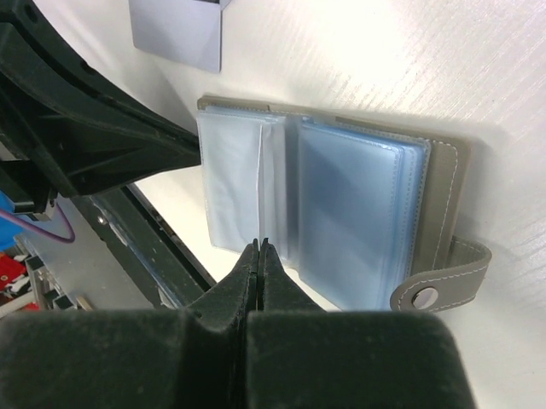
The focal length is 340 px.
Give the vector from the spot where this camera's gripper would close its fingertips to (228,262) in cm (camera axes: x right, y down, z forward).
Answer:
(-3.2, 2.5, 11.9)

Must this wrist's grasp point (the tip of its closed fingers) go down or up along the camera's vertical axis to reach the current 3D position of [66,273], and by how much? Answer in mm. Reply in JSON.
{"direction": "down", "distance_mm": 111}

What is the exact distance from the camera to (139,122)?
19.2cm

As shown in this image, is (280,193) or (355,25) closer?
(355,25)

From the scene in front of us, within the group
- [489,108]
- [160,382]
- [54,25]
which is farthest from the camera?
[54,25]

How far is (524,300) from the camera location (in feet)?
0.449

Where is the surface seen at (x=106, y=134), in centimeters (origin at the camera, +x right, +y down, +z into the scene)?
(-9.4, -4.0, 18.4)

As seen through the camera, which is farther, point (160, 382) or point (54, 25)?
point (54, 25)

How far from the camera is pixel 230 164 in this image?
187mm

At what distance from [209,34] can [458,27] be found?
128 millimetres

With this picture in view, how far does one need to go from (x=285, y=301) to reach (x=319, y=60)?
11.5cm

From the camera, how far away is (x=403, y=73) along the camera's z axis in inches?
5.21

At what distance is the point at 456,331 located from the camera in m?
0.162

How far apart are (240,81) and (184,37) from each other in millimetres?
48

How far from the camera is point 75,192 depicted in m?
0.199

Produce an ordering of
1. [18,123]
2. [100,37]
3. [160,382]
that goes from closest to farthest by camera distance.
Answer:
1. [160,382]
2. [18,123]
3. [100,37]

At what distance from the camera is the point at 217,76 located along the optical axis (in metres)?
0.196

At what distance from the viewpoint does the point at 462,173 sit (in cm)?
12.2

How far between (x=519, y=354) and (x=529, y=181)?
8.1cm

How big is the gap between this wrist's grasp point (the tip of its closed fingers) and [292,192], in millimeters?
39

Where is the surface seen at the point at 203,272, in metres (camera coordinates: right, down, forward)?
(-0.067, 0.062, 0.314)

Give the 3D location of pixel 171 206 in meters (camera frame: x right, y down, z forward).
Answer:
(-0.091, 0.000, 0.291)

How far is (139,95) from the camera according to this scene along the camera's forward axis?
0.836 feet

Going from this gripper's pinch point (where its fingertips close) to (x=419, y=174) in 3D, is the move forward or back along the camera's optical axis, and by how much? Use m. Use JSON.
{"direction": "back", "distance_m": 0.026}

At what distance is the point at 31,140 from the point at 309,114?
139 millimetres

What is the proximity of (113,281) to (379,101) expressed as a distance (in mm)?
459
